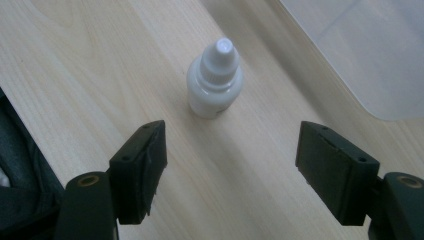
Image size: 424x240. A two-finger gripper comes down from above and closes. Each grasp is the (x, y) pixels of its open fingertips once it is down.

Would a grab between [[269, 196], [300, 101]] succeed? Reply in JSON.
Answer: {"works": false, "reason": "misses"}

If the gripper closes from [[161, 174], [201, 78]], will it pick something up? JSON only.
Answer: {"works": false, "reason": "finger_hits_object"}

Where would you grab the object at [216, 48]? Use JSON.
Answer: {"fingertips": [[176, 72], [254, 88]]}

